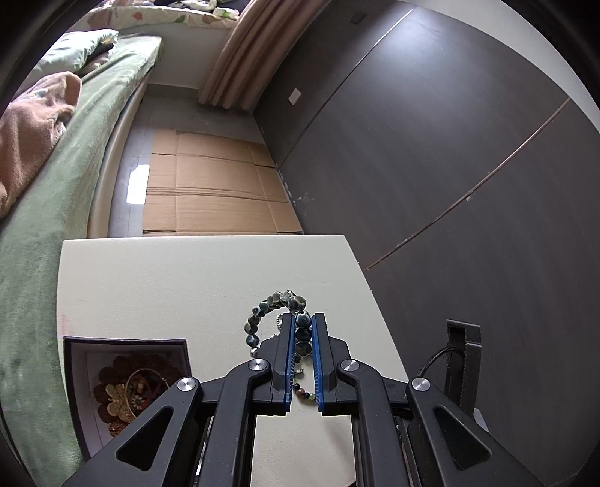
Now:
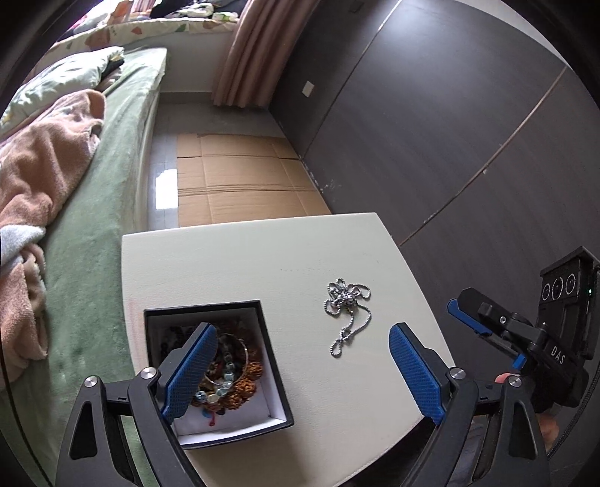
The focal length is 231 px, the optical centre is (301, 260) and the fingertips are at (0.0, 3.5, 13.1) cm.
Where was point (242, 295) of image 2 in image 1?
[177, 323]
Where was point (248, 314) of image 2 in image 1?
[175, 352]
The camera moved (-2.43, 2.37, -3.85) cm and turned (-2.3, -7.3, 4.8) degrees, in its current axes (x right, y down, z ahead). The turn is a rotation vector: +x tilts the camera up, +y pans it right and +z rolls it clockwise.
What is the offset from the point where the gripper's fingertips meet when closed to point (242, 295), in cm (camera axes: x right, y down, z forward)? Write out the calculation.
Match in image 1: (177, 323)
Lens distortion: too large to triangulate
Depth by eye ≈ 25.8 cm
Right of the camera ≈ -6.8 cm
Down from the camera ≈ 4.0 cm
From the fingertips = (right, down, depth) − fingertips = (-6.8, 4.0, 25.8) − (0.0, 3.5, 13.1) = (-6.8, 0.5, 12.7) cm
Is that point where the fingertips would close? no
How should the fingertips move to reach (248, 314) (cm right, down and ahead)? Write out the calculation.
Match in image 1: (175, 352)
Lens distortion: too large to triangulate
Depth by eye ≈ 20.2 cm
Right of the camera ≈ -4.8 cm
Down from the camera ≈ 4.9 cm
From the fingertips = (right, down, depth) − fingertips = (-4.8, 4.9, 20.2) − (0.0, 3.5, 13.1) = (-4.8, 1.4, 7.1) cm
Is that point where the fingertips would close? no
